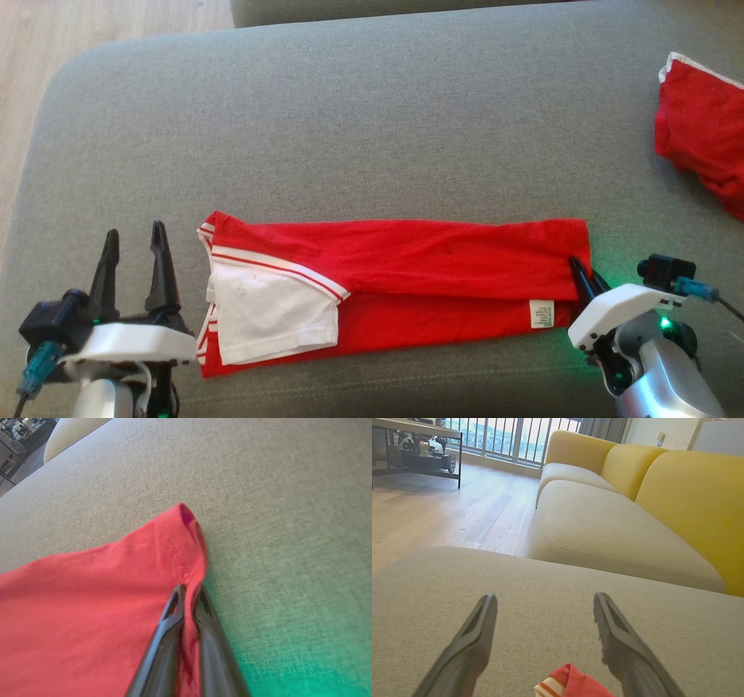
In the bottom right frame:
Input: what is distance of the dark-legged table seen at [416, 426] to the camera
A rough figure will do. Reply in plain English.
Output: The dark-legged table seen at [416, 426] lies at roughly 68 in from the camera.
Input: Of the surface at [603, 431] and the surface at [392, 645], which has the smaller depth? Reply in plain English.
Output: For the surface at [603, 431] versus the surface at [392, 645], closer to the camera is the surface at [392, 645].
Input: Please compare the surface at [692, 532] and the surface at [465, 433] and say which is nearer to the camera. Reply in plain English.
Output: In this photo, of the surface at [692, 532] and the surface at [465, 433], the one closer to the camera is the surface at [692, 532].
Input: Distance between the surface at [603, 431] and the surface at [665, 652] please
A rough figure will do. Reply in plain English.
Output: distance from the surface at [603, 431] to the surface at [665, 652] is roughly 149 in
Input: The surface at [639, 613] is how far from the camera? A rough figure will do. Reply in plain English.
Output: From the viewpoint of this photo, the surface at [639, 613] is 14 in away.
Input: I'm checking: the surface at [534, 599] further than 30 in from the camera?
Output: no
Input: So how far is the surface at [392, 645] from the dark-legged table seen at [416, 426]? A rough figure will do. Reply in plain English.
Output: The segment joining the surface at [392, 645] and the dark-legged table seen at [416, 426] has a length of 79 in.
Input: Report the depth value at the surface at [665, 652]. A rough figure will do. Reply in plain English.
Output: The range from the camera to the surface at [665, 652] is 11 in.
